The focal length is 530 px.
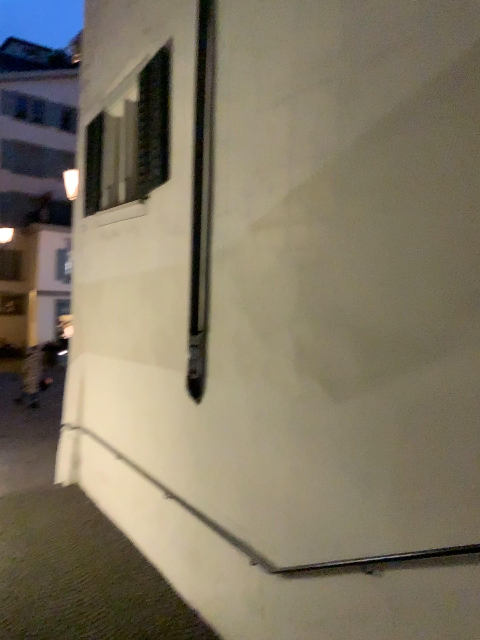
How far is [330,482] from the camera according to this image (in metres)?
3.14

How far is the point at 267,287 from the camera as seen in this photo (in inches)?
148

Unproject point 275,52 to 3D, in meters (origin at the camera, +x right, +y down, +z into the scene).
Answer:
(0.25, -1.80, 3.67)

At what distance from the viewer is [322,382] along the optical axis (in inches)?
127

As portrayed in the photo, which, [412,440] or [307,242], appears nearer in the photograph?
[412,440]

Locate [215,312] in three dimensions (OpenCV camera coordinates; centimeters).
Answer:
(-20, 0, 447)

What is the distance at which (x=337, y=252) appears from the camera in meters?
3.12

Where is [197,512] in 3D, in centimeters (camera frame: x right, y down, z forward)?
(-36, 174, 466)

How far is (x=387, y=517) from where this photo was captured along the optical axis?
8.97ft

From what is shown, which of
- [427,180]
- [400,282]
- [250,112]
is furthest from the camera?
[250,112]

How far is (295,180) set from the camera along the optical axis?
3.47 meters

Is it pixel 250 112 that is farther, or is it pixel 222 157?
pixel 222 157

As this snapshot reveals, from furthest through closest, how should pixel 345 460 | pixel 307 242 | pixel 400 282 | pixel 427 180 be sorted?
pixel 307 242 > pixel 345 460 > pixel 400 282 > pixel 427 180

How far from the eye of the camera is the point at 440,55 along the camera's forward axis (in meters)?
2.46

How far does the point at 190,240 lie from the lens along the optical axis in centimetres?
491

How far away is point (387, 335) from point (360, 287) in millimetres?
330

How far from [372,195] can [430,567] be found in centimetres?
187

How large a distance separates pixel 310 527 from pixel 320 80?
2.74 metres

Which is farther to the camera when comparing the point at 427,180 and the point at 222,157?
the point at 222,157

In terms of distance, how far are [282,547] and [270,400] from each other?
3.19ft

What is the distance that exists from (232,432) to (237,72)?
2.81 meters

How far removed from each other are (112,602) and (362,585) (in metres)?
2.61

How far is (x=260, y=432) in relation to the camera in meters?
3.81
